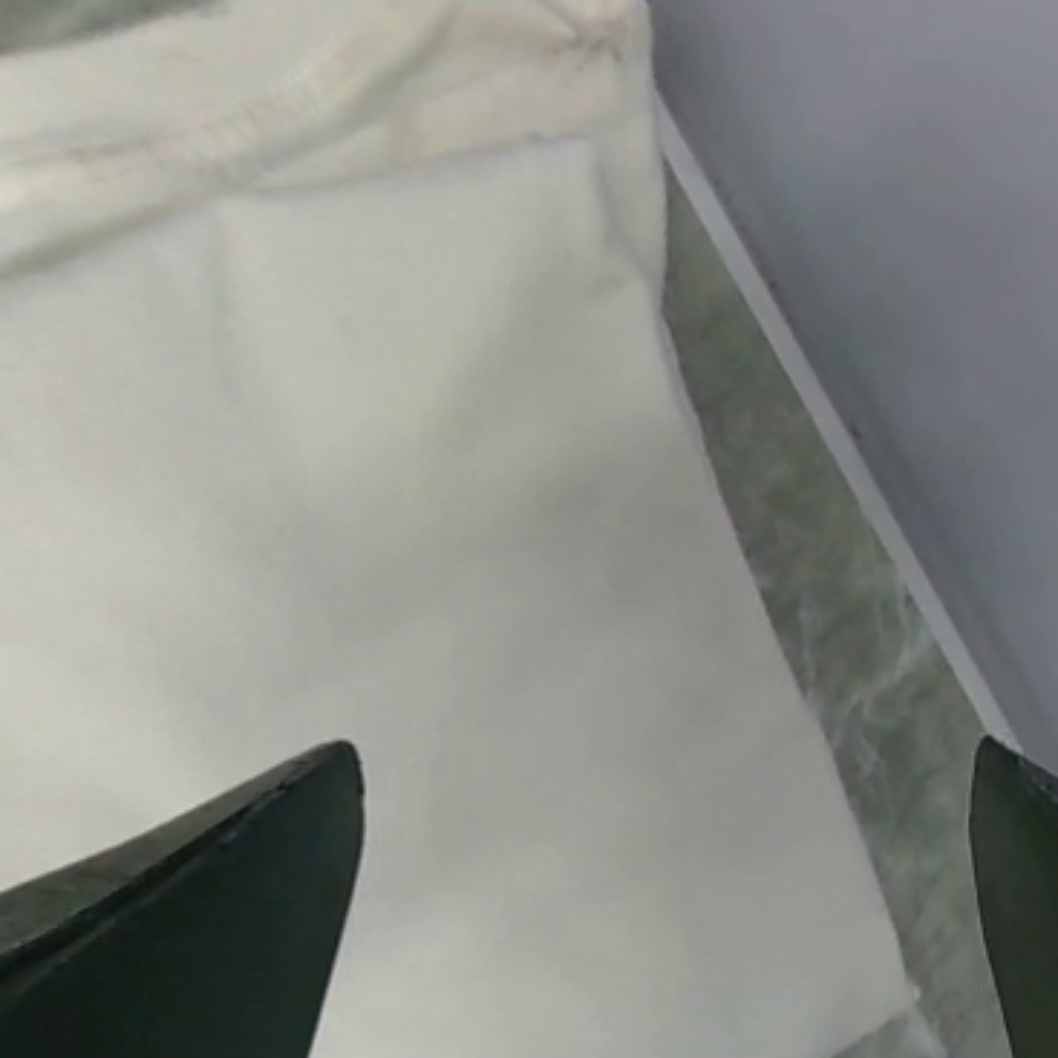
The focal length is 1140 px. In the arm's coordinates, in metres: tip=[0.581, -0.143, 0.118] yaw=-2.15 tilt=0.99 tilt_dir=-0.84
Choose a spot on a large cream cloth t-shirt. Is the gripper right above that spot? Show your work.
Large cream cloth t-shirt: pixel (220, 402)
Going straight down, the gripper lands at: (504, 748)
Error right in the image: about -0.059 m
Error up in the image: about 0.069 m
Image right, in the arm's axes = (cos(yaw), sin(yaw)) = (cos(-2.15), sin(-2.15)) = (-0.547, -0.837)
Image up, in the arm's axes = (-sin(yaw), cos(yaw)) = (0.837, -0.547)
Move = error right * image right + error up * image up = -0.059 * (-0.547, -0.837) + 0.069 * (0.837, -0.547) = (0.090, 0.012) m
New position = tip + move = (0.581, -0.143) + (0.090, 0.012) = (0.671, -0.131) m
Distance to move = sqrt(0.090^2 + 0.012^2) = 0.091 m
Lined up (within 0.02 m)? 0.091 >= 0.02, so no
